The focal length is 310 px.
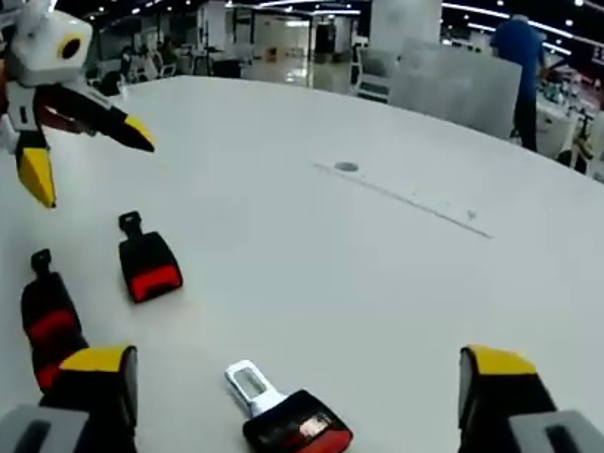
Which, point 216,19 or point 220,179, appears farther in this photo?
point 216,19

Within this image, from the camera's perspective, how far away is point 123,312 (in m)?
0.23

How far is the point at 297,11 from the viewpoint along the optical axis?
531.0 cm

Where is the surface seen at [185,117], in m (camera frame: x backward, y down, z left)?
(-0.749, -0.289, 0.308)

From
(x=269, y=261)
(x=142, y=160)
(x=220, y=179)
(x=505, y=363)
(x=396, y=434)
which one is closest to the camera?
(x=505, y=363)

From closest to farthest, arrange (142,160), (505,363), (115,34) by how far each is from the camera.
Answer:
(505,363)
(142,160)
(115,34)

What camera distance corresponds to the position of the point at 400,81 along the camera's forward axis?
100.2cm

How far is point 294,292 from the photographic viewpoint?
0.27 metres

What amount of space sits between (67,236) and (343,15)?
6503mm

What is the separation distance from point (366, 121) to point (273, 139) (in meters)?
0.29

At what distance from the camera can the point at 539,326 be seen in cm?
22.8

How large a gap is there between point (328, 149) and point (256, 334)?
1.363 ft

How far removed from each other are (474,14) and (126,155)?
22.854ft

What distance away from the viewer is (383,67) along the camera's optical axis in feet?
8.24

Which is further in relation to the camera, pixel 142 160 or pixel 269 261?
pixel 142 160

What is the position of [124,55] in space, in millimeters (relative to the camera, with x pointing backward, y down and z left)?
(-4525, -3217, 3319)

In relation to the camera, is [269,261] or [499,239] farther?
[499,239]

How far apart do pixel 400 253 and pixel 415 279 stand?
0.04 m

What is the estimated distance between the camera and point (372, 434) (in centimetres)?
16.3

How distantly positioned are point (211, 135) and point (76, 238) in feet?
1.28

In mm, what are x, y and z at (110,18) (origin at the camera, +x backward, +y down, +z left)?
(-4458, -4303, 3946)

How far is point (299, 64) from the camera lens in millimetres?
5442

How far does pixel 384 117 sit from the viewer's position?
82.6cm
